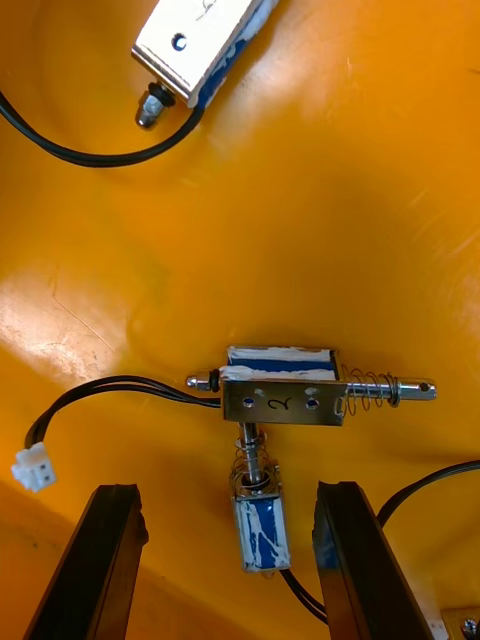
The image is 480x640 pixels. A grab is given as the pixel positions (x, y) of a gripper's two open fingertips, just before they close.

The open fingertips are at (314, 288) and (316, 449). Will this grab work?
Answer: Yes

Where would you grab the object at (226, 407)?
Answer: [[301, 430], [313, 314]]

